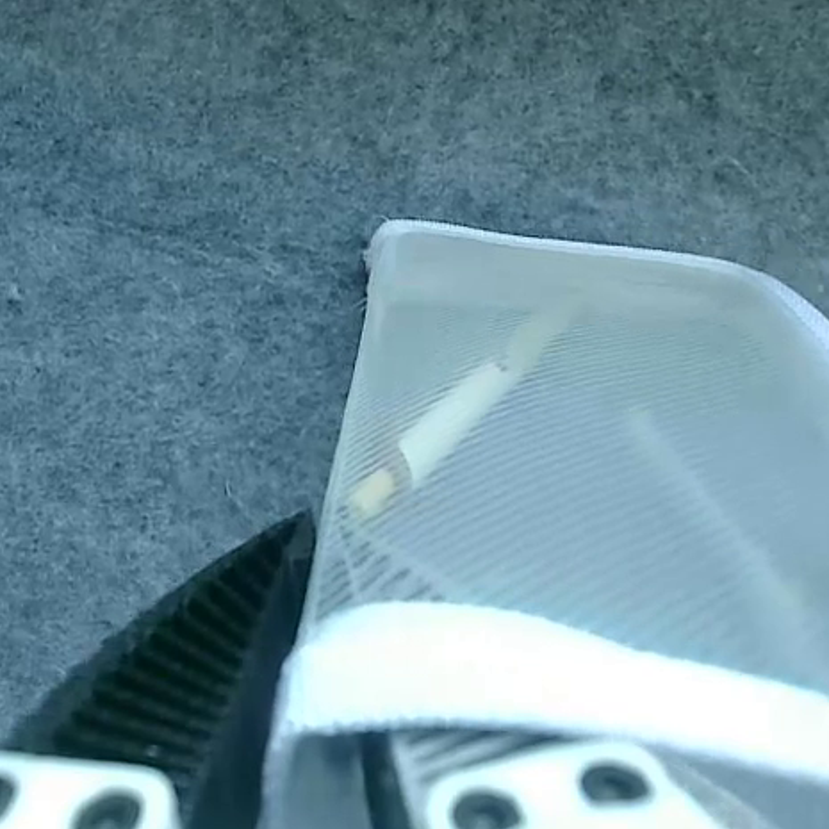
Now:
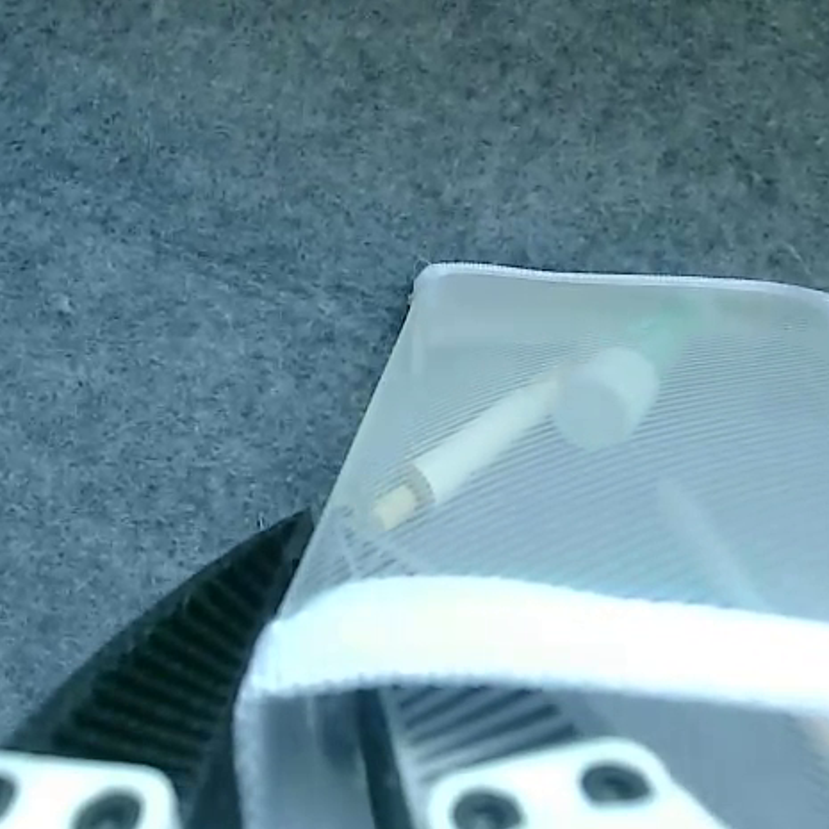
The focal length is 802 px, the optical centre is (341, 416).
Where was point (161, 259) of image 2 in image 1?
[105, 237]
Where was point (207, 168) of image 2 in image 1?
[141, 141]
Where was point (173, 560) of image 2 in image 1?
[145, 535]
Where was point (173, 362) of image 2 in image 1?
[127, 339]
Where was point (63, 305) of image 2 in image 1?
[12, 293]
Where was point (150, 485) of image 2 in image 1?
[116, 463]
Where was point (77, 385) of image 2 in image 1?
[35, 371]
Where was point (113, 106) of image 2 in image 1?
[42, 88]
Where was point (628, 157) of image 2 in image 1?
[564, 86]
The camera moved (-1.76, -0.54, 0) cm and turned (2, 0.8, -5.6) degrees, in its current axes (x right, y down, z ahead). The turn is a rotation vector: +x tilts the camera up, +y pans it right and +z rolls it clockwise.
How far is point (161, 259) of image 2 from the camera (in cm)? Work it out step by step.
In image 1: (105, 237)
Lens distortion: small
With the camera's turn undone = (105, 237) rotated by (-2, -0.8, 5.6) degrees = (112, 243)
Parallax in x = 112 - 161 = -49 px
Pixels from centre = 112 - 341 = -229 px
Depth = (focal length * move right - pixels from centre * move ahead) / parallax = (802 * (-1.76) - (-229) * 0) / (-49) = (-1411.52 - 0) / (-49) = -1411.52 / (-49) = 28.8 cm
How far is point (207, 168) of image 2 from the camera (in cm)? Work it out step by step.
In image 1: (141, 141)
Lens distortion: small
With the camera's turn undone = (141, 141) rotated by (-2, -0.8, 5.6) degrees = (158, 153)
Parallax in x = 158 - 207 = -49 px
Pixels from centre = 158 - 341 = -183 px
Depth = (focal length * move right - pixels from centre * move ahead) / parallax = (802 * (-1.76) - (-183) * 0) / (-49) = (-1411.52 - 0) / (-49) = -1411.52 / (-49) = 28.8 cm
